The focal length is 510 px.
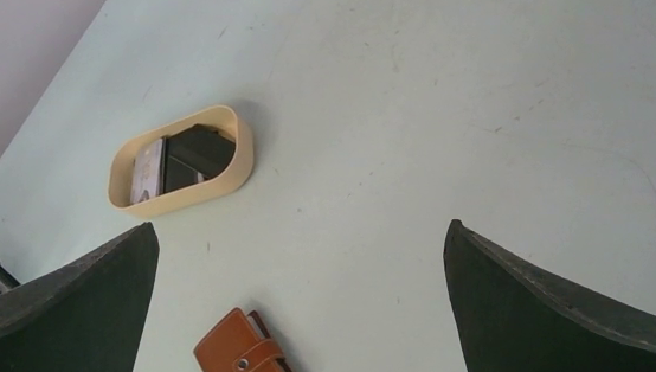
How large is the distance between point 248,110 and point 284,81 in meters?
0.06

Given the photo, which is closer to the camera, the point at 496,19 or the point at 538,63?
the point at 538,63

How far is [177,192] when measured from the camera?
0.56 m

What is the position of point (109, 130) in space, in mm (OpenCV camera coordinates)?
(-321, -81, 732)

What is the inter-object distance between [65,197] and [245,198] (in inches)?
12.23

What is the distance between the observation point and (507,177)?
1.529 ft

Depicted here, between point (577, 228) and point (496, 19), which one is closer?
point (577, 228)

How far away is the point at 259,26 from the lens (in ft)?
2.26

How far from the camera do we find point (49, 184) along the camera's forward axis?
2.423ft

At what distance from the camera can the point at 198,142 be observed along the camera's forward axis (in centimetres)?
60.1

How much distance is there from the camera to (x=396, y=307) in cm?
46.0

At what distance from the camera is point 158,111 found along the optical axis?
70.2 cm

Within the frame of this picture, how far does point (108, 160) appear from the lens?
2.312 ft

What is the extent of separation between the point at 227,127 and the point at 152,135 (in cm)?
10.7

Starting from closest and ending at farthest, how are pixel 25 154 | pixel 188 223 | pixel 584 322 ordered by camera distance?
pixel 584 322, pixel 188 223, pixel 25 154

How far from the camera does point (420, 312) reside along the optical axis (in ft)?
1.47

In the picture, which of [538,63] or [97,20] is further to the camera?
[97,20]

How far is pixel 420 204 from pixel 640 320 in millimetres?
405

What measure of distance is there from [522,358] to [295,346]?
0.41m

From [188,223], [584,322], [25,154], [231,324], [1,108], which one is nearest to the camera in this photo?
[584,322]

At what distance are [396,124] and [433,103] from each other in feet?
0.14

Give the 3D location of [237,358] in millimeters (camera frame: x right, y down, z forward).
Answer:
(-84, 159, 471)

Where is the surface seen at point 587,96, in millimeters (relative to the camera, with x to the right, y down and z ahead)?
(234, -81, 469)
